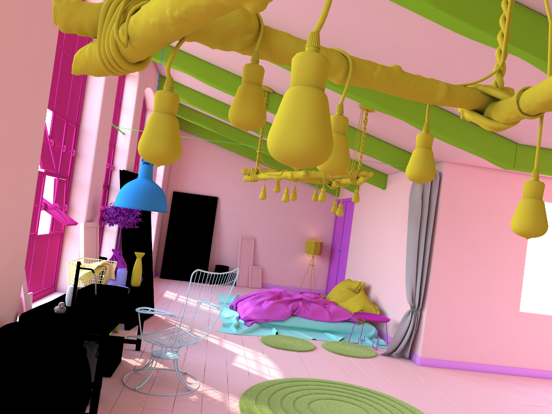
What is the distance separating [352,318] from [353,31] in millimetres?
5298

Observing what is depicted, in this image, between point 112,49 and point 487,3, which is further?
point 487,3

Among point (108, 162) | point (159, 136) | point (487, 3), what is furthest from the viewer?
point (108, 162)

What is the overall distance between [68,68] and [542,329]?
7096mm

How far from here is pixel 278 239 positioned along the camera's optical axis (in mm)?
12628

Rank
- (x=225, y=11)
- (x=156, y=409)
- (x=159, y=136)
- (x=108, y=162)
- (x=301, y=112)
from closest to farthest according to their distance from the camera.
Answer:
(x=301, y=112) < (x=225, y=11) < (x=159, y=136) < (x=156, y=409) < (x=108, y=162)

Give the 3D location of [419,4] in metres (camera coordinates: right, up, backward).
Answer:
(0.89, 1.29, -2.96)

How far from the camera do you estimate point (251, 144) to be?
1068cm

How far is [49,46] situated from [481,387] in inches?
239

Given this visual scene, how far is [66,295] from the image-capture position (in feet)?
13.4

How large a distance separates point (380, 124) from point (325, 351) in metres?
3.29

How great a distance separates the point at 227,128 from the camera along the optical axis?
10.6m

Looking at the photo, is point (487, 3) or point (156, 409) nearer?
point (487, 3)

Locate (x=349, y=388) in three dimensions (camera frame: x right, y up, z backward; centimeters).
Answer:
(80, -192, -522)

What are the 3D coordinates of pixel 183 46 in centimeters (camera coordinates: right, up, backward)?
(-126, 227, -652)

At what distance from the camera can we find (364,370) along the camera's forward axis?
6198 millimetres

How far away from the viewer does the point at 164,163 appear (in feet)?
3.65

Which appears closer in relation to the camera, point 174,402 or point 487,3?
point 487,3

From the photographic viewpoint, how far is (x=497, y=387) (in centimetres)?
621

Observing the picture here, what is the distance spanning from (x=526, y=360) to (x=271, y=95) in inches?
211

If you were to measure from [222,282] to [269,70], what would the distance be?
707 centimetres

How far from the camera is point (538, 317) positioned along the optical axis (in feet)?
23.0

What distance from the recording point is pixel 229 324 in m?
7.55
